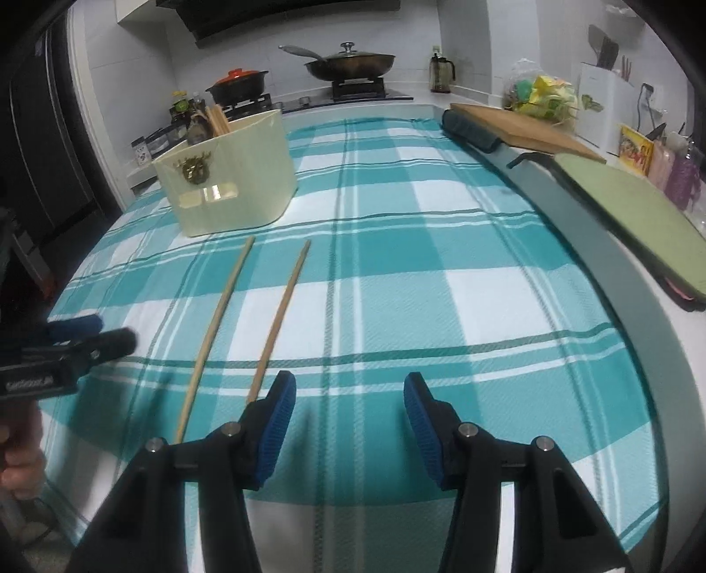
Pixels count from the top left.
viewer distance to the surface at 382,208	0.30 metres
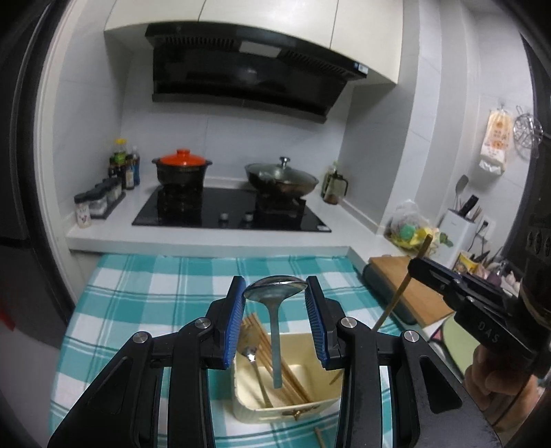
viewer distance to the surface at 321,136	1.13 metres
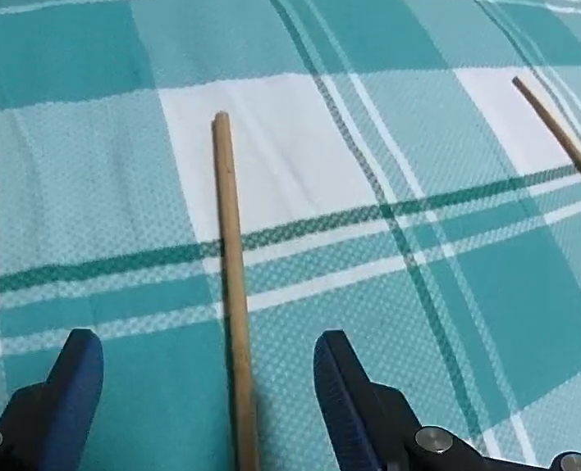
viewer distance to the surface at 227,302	0.17 metres
